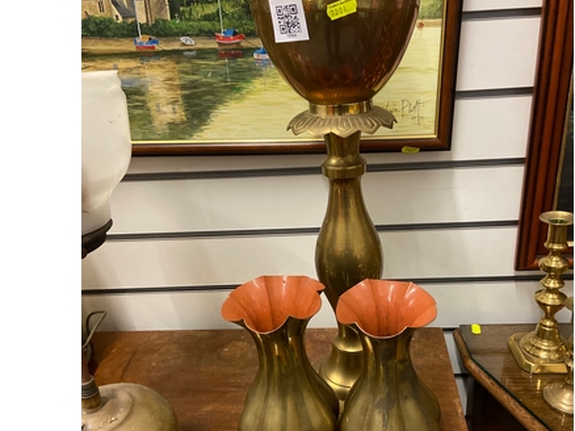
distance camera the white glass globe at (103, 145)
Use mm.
Estimated at 681 mm.

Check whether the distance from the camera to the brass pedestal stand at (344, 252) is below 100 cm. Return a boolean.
true

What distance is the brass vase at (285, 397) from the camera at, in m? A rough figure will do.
Close to 0.68 m.

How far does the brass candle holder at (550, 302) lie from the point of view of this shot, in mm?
I'd estimate 915 mm.

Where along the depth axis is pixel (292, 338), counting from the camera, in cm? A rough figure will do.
It's about 67 cm away.

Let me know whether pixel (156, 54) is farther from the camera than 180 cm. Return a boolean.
false

